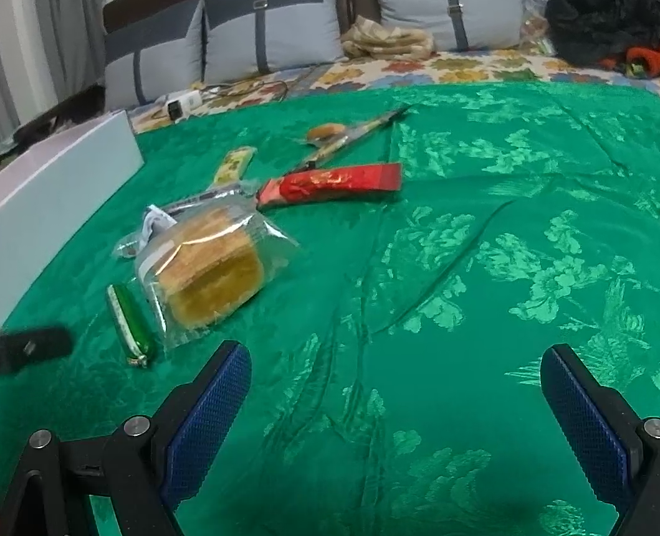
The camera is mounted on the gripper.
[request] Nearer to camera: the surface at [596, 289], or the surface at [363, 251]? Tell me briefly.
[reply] the surface at [596, 289]
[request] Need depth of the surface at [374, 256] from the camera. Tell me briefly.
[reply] The surface at [374, 256] sits about 280mm away.
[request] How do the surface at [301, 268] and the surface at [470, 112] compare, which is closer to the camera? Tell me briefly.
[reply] The nearer one is the surface at [301, 268].
